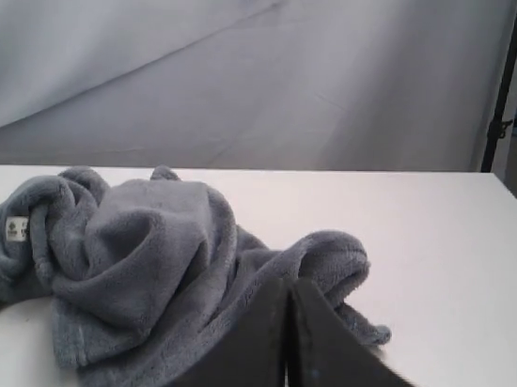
**Give the along-axis distance from the fingertip plane to the towel seen at [149, 270].**
The fingertips would draw even with the towel seen at [149, 270] after a forward move of 22.5 cm.

**Relative to my gripper, is the towel seen at [149, 270] on the left or the right?**
To reach the towel seen at [149, 270], the hand has to go left.

